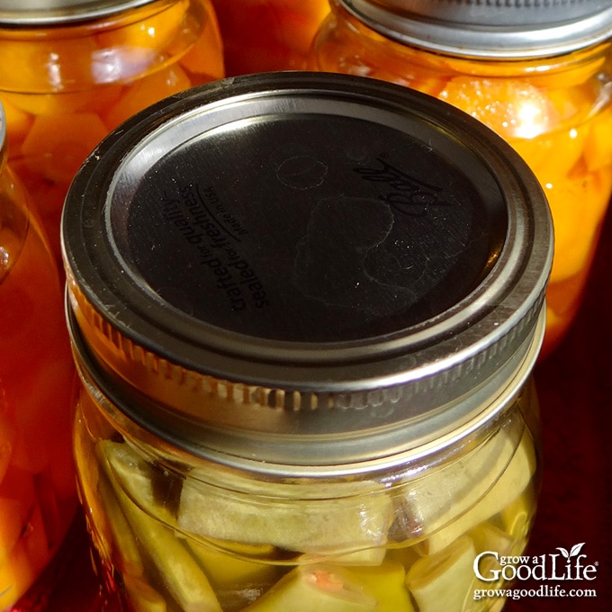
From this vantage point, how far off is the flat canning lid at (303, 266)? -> 181mm
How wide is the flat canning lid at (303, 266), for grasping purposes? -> 71mm
